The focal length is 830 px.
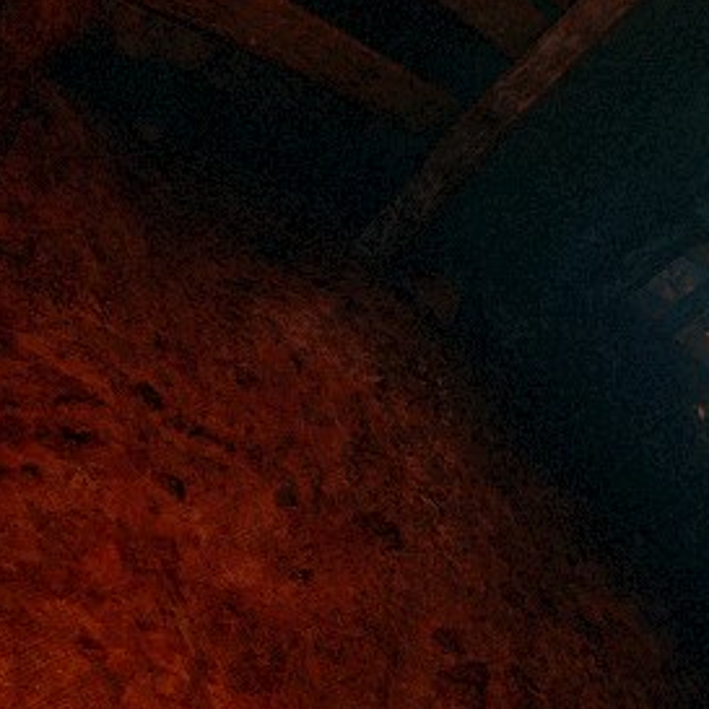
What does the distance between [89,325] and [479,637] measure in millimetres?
2024

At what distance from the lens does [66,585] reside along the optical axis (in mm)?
2083

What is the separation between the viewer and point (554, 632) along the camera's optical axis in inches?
147

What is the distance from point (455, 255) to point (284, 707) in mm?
4025

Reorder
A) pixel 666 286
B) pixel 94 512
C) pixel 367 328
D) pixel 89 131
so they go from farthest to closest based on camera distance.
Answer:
pixel 666 286
pixel 367 328
pixel 89 131
pixel 94 512

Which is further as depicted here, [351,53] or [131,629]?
[351,53]

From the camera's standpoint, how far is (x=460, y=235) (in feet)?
20.4

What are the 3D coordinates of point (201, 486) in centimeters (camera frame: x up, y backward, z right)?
(-49, -293, -56)

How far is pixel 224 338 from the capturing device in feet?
11.8

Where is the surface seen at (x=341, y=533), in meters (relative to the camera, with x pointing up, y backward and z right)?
(-0.73, -3.28, -0.06)

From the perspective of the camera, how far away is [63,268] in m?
3.13

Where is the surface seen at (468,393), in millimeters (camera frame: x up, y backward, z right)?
(-246, -4766, 627)

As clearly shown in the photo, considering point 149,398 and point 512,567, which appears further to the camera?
point 512,567

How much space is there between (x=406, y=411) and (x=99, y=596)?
7.26 ft

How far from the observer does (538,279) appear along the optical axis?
7761 millimetres

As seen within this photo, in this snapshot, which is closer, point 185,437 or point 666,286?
point 185,437

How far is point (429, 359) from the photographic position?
4.55 meters

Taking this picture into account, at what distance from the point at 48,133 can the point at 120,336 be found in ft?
3.15

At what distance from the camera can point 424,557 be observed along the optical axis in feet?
11.5

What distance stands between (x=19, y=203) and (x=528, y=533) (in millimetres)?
2895

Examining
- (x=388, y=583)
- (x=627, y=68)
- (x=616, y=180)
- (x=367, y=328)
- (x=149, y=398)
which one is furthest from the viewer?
(x=616, y=180)

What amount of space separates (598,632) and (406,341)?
69.0 inches

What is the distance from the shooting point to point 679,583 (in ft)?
17.4
